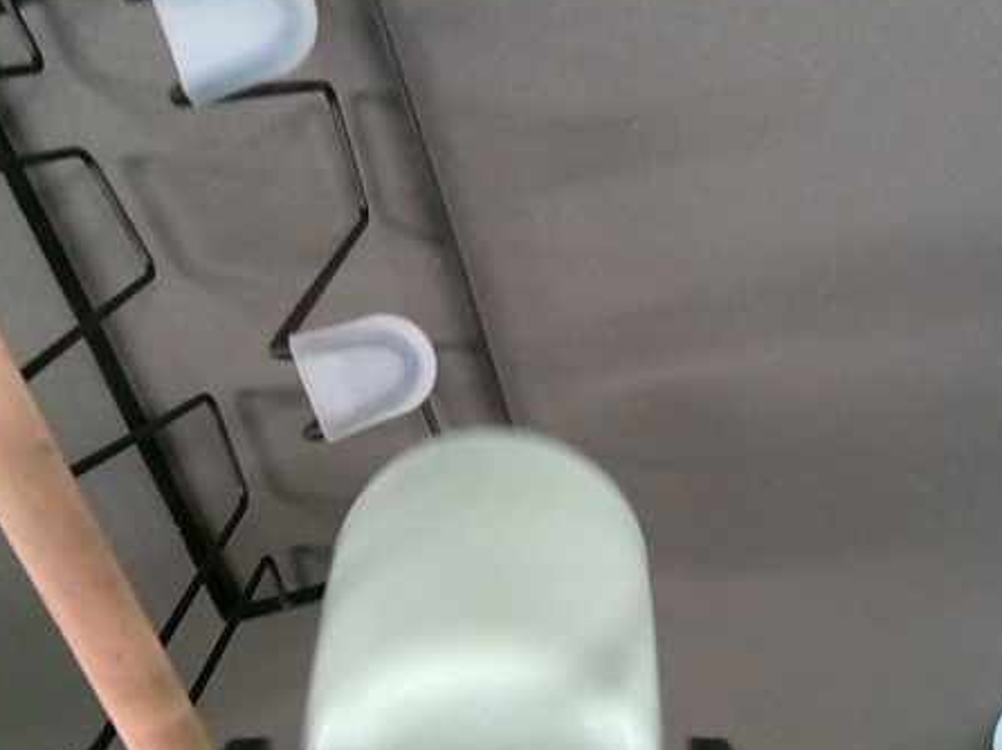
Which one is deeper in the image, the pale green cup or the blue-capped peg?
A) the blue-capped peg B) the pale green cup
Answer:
A
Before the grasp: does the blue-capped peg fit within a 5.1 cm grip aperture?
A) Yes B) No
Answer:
A
